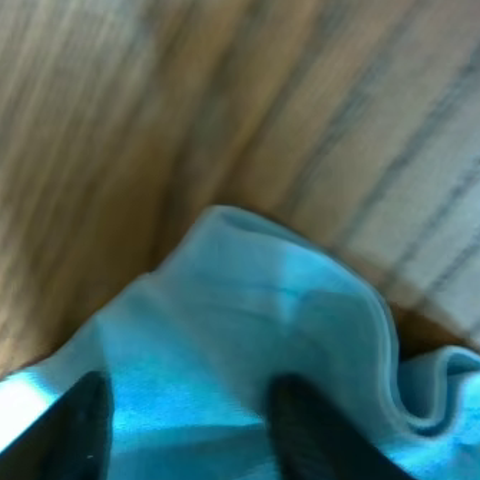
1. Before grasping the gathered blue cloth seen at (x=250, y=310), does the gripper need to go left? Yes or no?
No
